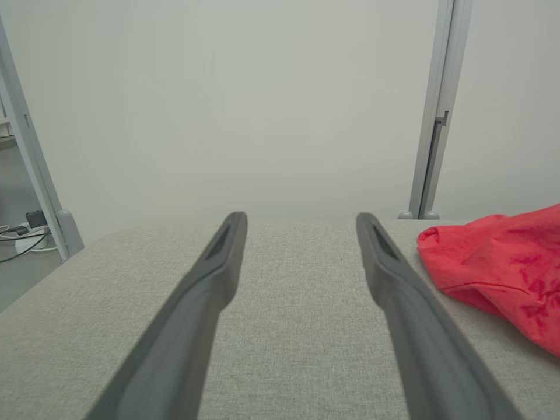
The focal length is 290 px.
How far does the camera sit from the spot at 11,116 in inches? 30.2 inches
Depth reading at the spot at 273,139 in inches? 27.3 inches
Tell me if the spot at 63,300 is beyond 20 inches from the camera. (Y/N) N
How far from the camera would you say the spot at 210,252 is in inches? 3.4 inches
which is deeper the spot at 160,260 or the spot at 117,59 the spot at 117,59
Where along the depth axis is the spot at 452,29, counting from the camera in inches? 21.4 inches
